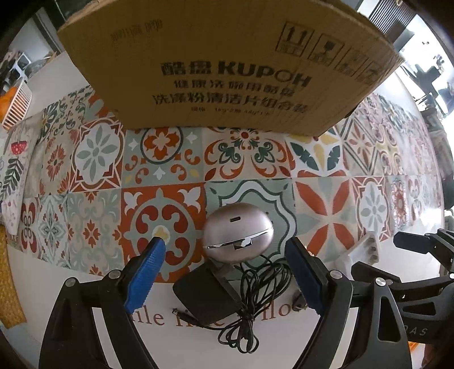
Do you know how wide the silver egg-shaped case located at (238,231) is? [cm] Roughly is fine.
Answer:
The silver egg-shaped case located at (238,231): about 6 centimetres.
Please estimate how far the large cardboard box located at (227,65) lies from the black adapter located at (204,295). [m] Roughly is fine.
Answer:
Estimated: 0.17 metres.
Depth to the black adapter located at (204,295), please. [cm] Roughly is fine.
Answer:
Estimated at 13 centimetres.
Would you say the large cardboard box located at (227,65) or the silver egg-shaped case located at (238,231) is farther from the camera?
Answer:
The more distant is the silver egg-shaped case.
